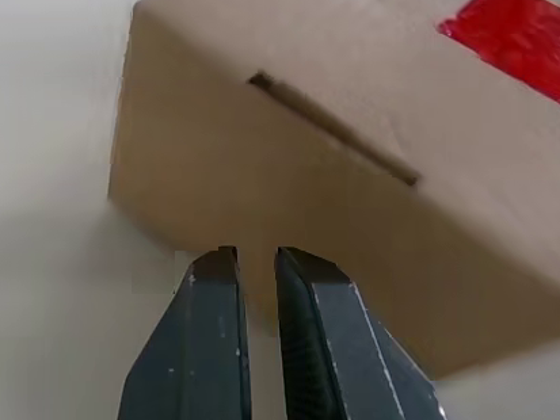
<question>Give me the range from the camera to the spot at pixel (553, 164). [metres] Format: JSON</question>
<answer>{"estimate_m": 0.105}</answer>
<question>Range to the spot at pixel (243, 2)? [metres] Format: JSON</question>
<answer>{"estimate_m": 0.108}</answer>
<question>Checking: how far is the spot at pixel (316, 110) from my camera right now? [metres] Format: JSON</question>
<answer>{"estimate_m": 0.092}</answer>
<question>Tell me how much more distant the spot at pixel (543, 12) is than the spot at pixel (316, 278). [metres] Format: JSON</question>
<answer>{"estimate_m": 0.065}</answer>
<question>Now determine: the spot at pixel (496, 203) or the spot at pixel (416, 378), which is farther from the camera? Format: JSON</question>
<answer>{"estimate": "spot at pixel (496, 203)"}</answer>
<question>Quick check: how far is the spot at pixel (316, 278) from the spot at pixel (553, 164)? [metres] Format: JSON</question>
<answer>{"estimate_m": 0.055}</answer>
